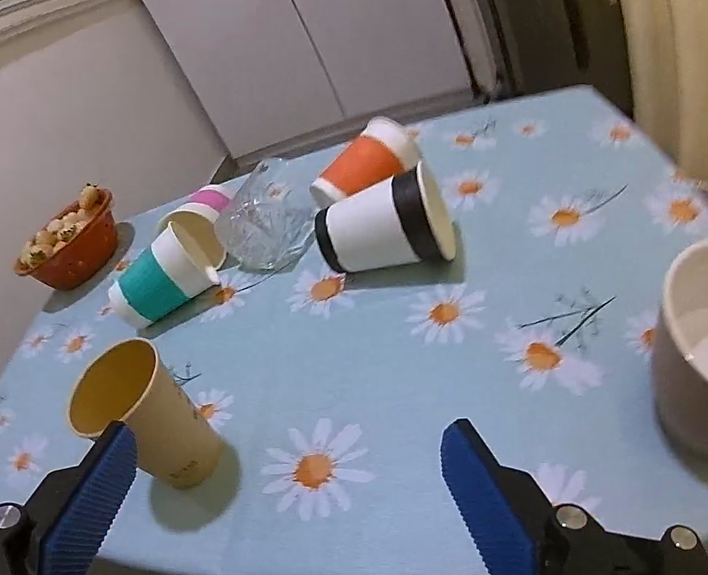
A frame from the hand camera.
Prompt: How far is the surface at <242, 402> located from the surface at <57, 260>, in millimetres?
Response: 375 mm

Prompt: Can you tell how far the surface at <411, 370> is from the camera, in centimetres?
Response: 27.3 cm

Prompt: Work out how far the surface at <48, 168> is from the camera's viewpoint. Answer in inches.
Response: 34.0 in

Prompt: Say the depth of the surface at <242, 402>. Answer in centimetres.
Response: 29.7 cm

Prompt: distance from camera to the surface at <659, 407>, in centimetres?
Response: 18.3 cm

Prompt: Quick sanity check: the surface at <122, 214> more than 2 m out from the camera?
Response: No

